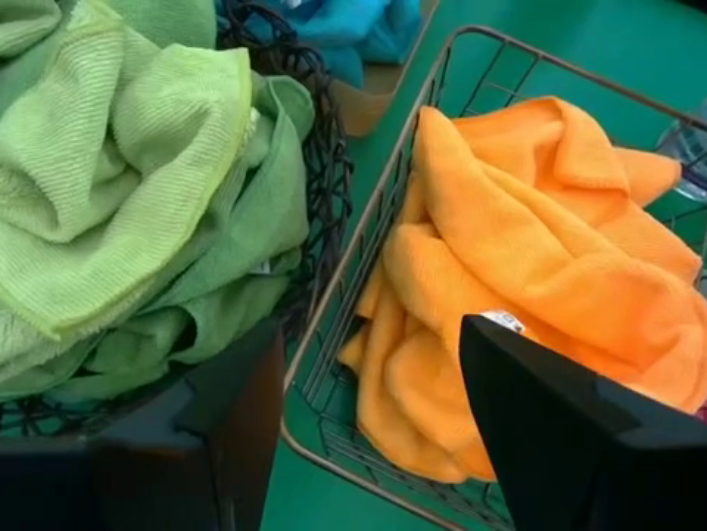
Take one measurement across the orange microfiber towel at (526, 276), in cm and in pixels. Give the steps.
True size ~ 19.5 cm
Edge pixels: (362, 316), (680, 240)
Size in pixels = sqrt((680 - 362)**2 + (316 - 240)**2) = 327 px
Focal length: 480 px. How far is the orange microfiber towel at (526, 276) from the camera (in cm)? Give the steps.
Distance = focal length * true size / size in pixels = 480 * 19.5 / 327 = 28.6 cm
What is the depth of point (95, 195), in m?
0.220
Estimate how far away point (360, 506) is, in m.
0.321
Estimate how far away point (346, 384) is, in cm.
34.5
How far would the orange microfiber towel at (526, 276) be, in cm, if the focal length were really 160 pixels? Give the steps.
Distance = focal length * true size / size in pixels = 160 * 19.5 / 327 = 9.5 cm
